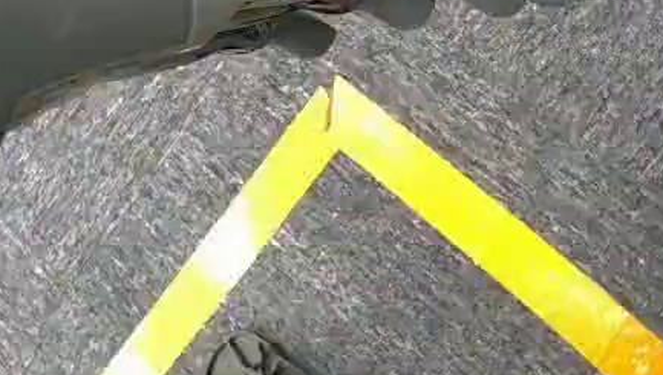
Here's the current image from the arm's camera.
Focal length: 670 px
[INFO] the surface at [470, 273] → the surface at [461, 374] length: 110 millimetres
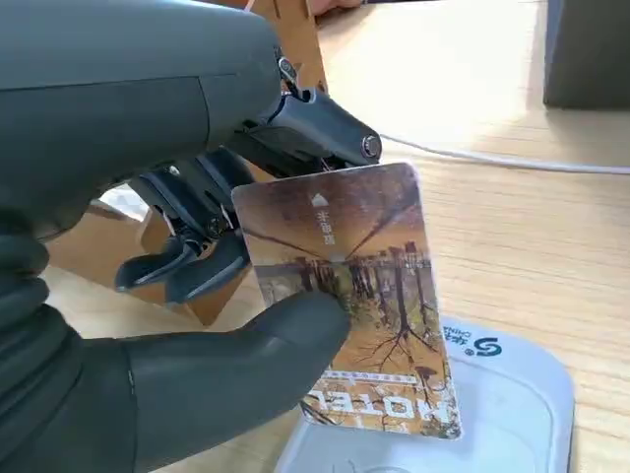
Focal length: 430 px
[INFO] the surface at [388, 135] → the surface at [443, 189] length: 68 millimetres
